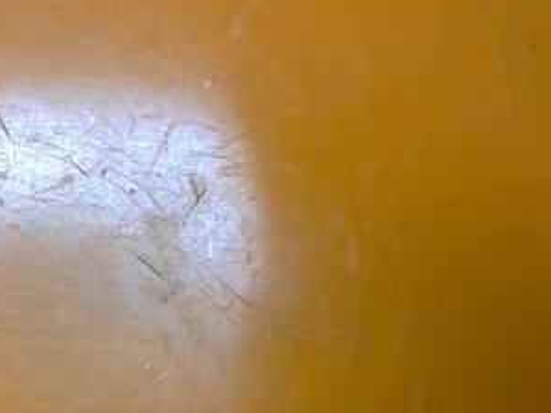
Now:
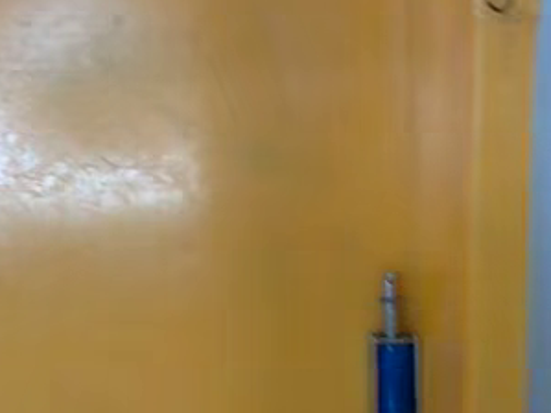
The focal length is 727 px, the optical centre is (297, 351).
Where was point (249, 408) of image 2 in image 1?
out of view
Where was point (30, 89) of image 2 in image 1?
out of view
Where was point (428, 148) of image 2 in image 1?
out of view
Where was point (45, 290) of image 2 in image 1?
out of view
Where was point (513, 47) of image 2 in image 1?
out of view
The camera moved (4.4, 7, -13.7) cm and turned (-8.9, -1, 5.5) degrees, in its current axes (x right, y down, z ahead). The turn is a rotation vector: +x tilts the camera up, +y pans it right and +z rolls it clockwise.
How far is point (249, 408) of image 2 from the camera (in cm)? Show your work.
Match in image 1: out of view, so can't triangulate
Depth: about 26.1 cm
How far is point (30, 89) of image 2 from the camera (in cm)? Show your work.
Match in image 1: out of view, so can't triangulate
Depth: about 23.9 cm
